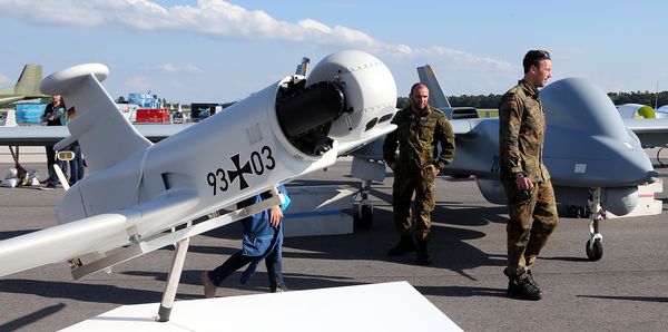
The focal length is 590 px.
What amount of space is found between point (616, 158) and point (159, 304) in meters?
5.13

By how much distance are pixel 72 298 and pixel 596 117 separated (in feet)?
19.1

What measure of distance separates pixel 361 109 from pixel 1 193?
13.4 metres

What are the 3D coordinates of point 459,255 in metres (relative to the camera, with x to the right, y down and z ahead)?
(1.51, 1.08, 7.06)

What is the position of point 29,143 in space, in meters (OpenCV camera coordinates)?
(-3.93, -0.29, 7.58)

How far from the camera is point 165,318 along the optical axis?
3127 millimetres

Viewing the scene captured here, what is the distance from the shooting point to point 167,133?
7727 millimetres

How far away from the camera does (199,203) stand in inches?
104

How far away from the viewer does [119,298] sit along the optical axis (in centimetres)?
539

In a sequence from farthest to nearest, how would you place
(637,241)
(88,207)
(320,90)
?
1. (637,241)
2. (88,207)
3. (320,90)

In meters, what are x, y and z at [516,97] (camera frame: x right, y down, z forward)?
(1.60, -0.60, 5.15)

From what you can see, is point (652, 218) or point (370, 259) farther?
point (652, 218)

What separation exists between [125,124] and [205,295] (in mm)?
2340

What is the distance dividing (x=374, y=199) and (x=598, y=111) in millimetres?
6179

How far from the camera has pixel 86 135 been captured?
3348 mm

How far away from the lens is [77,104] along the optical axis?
3246 millimetres

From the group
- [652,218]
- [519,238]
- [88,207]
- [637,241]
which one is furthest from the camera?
[652,218]

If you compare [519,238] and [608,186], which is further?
[608,186]

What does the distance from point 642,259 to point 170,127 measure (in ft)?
20.0

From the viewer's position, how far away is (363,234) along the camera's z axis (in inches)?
332

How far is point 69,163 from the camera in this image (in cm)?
1359

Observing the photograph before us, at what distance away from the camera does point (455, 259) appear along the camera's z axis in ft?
22.6

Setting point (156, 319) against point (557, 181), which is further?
point (557, 181)
